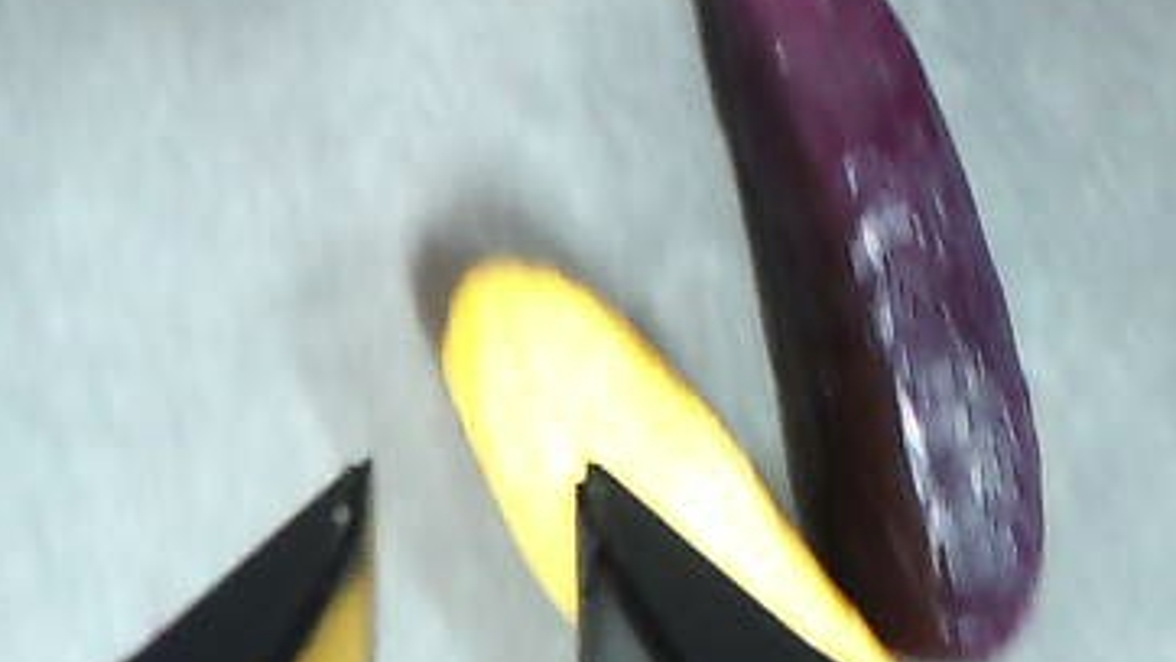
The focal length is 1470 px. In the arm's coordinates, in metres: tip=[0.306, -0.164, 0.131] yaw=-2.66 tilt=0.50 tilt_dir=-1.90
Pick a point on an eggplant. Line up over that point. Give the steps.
Eggplant: at (901, 394)
Where the gripper would land: (218, 369)
Offset right in the picture ≈ 0.111 m
Offset up in the picture ≈ -0.007 m
Picture right, in the arm's axes = (cos(yaw), sin(yaw)) = (cos(-2.66), sin(-2.66)) = (-0.886, -0.463)
Picture up, in the arm's axes = (-sin(yaw), cos(yaw)) = (0.463, -0.886)
Move = offset right × picture right + offset up × picture up = 0.111 × (-0.886, -0.463) + (-0.007) × (0.463, -0.886) = (-0.102, -0.045) m
New position = tip + move = (0.306, -0.164) + (-0.102, -0.045) = (0.204, -0.209) m
Distance to move = √((-0.102)² + (-0.045)²) = 0.111 m
Already lined up (within 0.02 m)? 0.111 ≥ 0.02, so no
